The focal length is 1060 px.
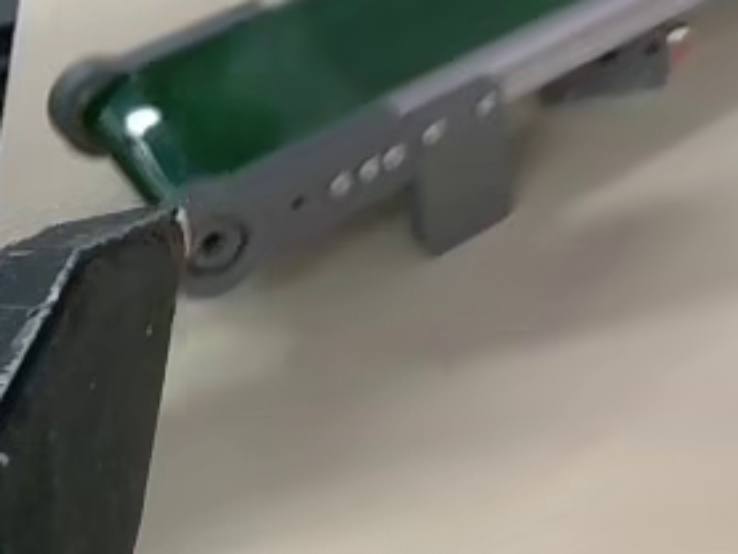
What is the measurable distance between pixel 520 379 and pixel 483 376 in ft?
0.04

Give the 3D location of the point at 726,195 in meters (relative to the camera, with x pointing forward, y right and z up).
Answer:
(0.396, 0.137, 0.031)

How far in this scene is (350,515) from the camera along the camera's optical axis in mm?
324

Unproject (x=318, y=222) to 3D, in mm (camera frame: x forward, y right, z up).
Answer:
(340, -16, 18)

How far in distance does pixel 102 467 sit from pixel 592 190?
0.35 metres

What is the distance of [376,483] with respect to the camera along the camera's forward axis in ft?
1.08

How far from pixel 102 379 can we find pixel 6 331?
1.1 cm

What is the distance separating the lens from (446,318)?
0.37 m

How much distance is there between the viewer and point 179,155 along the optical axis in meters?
0.34

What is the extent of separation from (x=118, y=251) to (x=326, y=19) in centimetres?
31.3

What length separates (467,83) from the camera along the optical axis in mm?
350

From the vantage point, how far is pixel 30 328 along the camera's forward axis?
0.07 m

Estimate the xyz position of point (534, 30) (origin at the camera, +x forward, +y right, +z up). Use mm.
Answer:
(366, 59, 88)

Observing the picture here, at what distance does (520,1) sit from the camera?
37.9 cm

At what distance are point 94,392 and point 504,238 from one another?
1.081 feet

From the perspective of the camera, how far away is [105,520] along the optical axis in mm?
79

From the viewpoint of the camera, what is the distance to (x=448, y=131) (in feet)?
1.17
